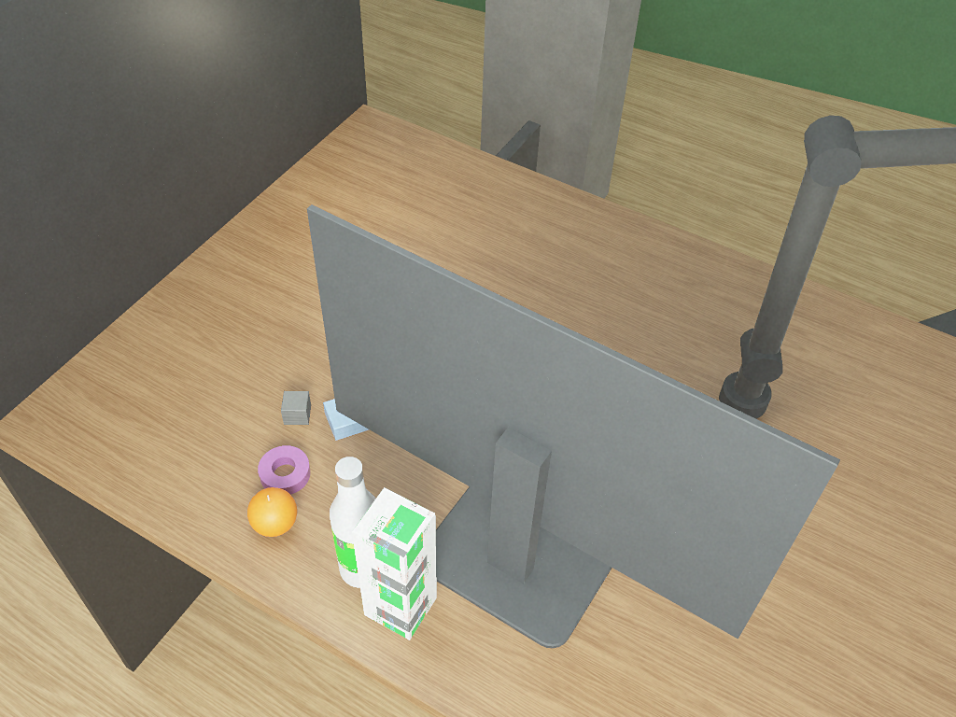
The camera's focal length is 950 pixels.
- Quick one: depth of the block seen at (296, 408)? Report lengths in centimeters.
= 134
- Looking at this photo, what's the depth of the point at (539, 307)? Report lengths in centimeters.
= 153
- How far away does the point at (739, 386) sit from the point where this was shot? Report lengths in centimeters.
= 137
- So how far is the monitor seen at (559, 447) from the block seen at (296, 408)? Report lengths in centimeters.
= 48
